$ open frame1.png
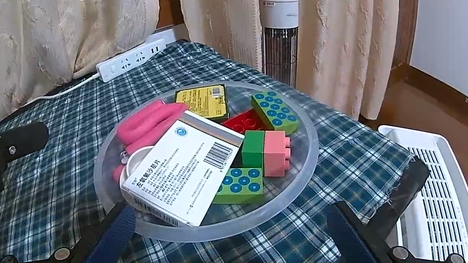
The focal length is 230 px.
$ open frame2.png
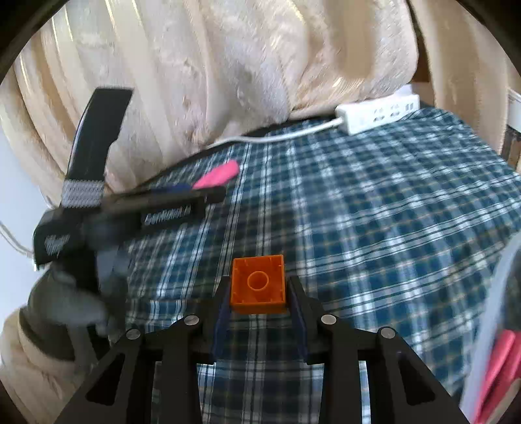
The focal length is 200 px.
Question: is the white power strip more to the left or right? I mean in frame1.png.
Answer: left

